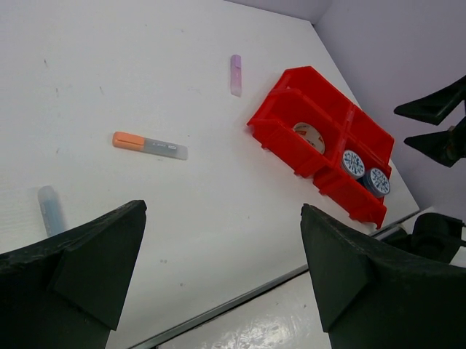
end effector to the light blue pen at <51, 211> axial: 106 mm
the light blue pen at <51, 211> offset left or right: left 220 mm
L/R of the tray at <280, 131> w.r.t. gripper: right
